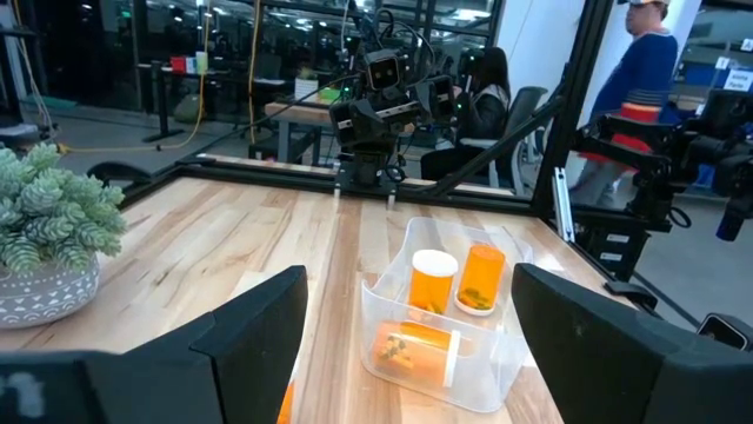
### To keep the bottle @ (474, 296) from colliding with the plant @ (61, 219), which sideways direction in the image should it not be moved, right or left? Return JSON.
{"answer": "left"}

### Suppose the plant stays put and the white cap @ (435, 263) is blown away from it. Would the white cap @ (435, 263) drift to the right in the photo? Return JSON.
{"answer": "yes"}

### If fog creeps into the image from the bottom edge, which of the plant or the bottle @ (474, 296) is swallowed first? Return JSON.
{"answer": "the bottle"}

